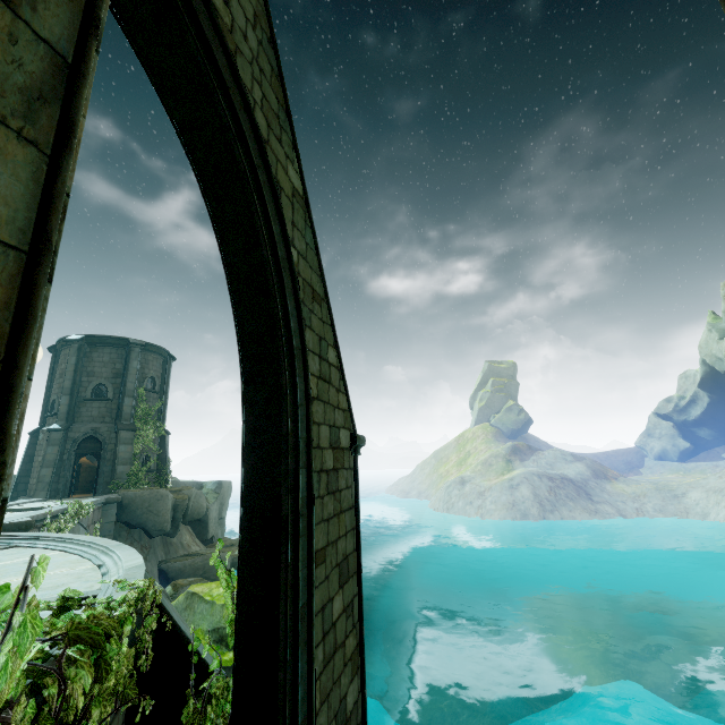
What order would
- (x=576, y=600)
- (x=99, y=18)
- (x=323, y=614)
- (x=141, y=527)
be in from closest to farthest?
(x=99, y=18), (x=323, y=614), (x=141, y=527), (x=576, y=600)

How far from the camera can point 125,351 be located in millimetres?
23922

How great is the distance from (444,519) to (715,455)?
144 feet

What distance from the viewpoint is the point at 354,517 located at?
18.4 feet

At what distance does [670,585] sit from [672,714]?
23.0 metres

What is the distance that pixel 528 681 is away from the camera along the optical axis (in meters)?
22.9

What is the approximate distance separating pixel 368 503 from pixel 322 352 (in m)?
70.8

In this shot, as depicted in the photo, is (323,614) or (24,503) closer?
(323,614)

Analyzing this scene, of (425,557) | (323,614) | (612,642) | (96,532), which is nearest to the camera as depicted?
(323,614)

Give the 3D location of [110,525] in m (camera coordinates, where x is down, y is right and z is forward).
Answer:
(8.23, -12.77, 18.36)

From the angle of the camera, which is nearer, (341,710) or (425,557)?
(341,710)

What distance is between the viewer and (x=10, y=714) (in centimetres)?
180

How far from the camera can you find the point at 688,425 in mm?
57969

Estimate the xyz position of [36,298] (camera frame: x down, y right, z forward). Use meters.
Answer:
(-0.27, -1.38, 1.53)

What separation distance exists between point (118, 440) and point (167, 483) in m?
4.66

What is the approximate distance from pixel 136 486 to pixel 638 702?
2437cm

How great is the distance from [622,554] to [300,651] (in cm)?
3636

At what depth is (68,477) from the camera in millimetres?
20859

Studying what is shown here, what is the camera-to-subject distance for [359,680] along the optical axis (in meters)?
5.07

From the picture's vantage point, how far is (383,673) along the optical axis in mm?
22266

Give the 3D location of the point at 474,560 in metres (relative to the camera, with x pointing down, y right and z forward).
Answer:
(17.96, 10.14, 32.94)

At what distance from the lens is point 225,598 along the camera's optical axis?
13.3 feet

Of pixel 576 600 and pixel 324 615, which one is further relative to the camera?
pixel 576 600
